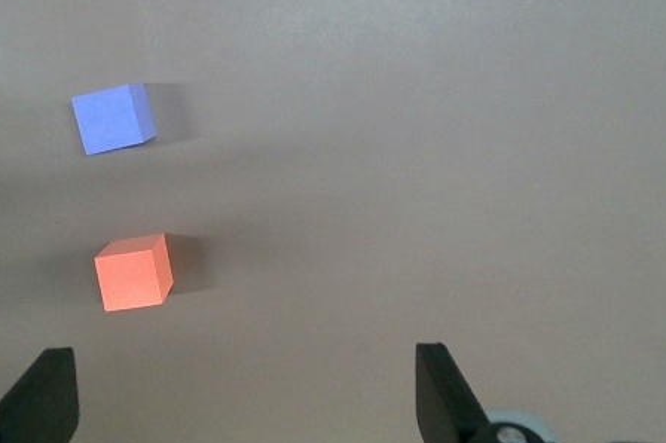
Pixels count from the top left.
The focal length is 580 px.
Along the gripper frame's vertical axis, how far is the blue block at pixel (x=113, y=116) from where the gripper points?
4.0 centimeters up
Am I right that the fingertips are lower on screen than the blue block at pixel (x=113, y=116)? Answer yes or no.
yes
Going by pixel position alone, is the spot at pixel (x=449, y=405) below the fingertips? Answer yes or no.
yes
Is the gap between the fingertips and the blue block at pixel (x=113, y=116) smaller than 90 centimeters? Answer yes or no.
yes
